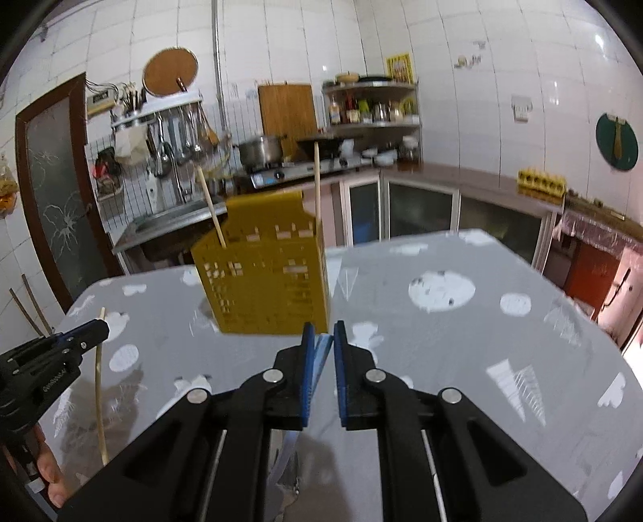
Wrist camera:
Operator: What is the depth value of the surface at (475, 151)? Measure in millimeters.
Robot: 1348 mm
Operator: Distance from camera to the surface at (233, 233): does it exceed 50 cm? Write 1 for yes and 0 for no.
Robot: 0
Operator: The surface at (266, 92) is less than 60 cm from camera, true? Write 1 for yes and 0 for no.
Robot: 0
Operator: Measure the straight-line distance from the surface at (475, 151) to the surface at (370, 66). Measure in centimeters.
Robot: 122.8 cm
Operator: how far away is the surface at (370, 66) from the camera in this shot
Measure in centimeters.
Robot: 167.3 cm
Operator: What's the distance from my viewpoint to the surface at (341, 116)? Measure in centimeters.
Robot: 167.9 cm
